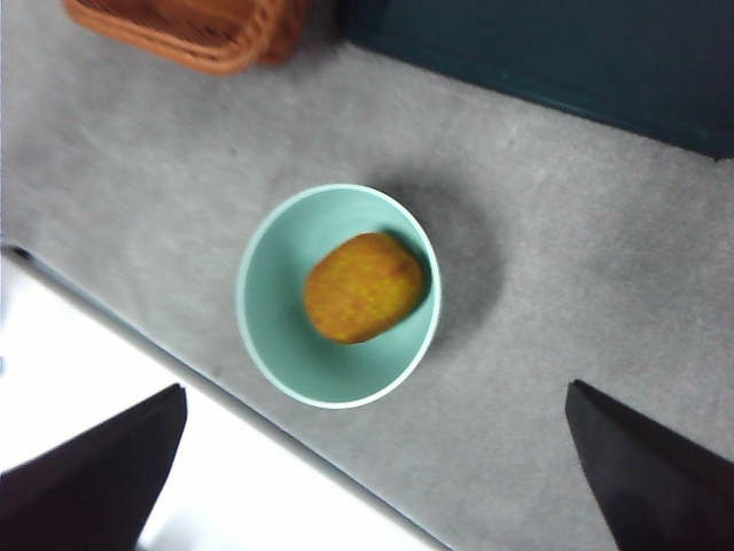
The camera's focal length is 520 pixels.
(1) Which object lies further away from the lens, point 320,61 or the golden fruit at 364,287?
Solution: point 320,61
